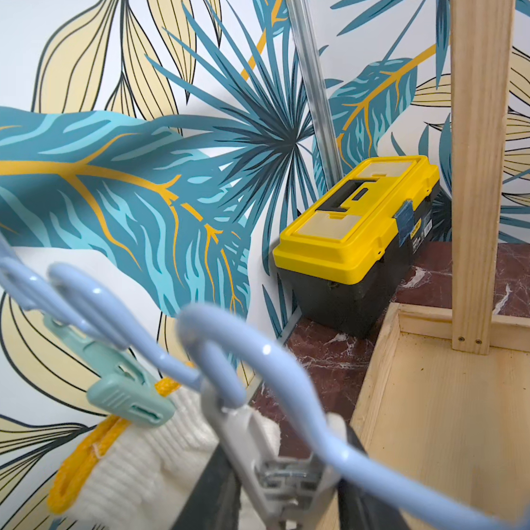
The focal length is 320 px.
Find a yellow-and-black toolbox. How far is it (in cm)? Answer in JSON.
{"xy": [346, 249], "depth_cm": 46.4}
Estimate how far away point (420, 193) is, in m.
0.596
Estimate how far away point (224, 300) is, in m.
0.523
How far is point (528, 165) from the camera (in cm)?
60.4
